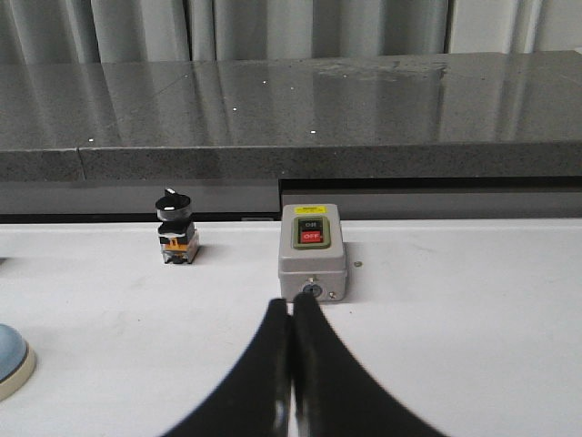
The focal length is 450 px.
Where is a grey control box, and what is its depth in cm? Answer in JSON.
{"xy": [312, 250], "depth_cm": 38.3}
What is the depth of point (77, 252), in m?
0.489
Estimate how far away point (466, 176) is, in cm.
48.7
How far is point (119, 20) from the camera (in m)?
1.050
